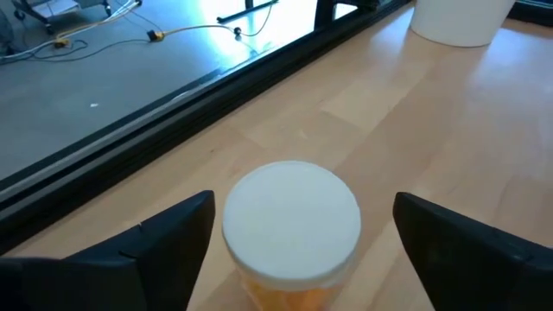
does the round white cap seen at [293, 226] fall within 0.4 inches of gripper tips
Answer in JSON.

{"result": false}

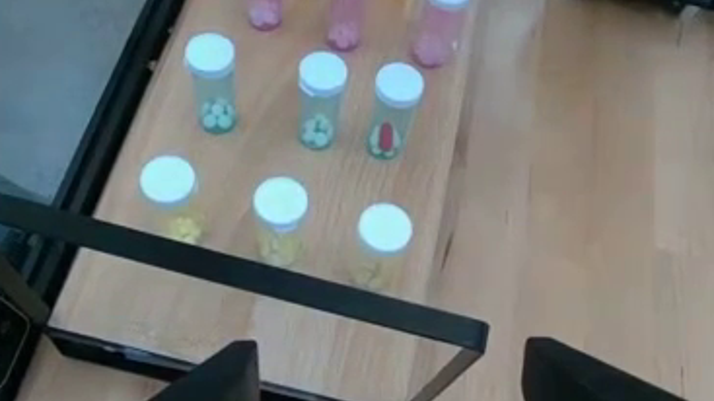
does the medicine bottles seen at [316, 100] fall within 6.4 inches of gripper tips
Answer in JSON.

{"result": false}

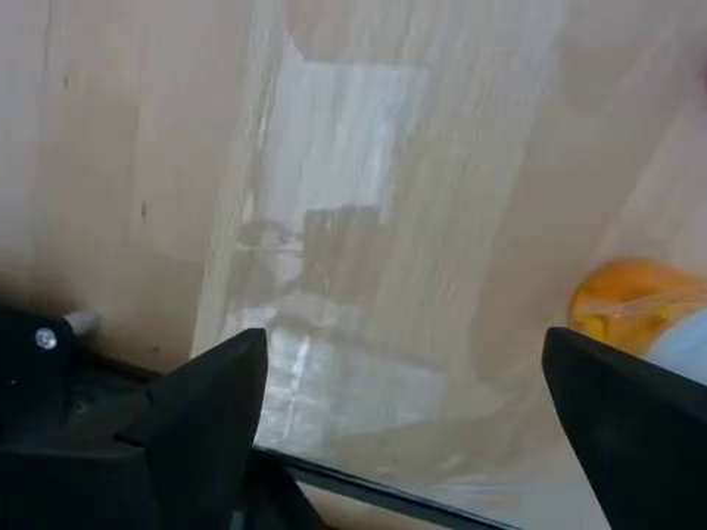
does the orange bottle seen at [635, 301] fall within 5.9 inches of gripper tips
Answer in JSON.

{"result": true}

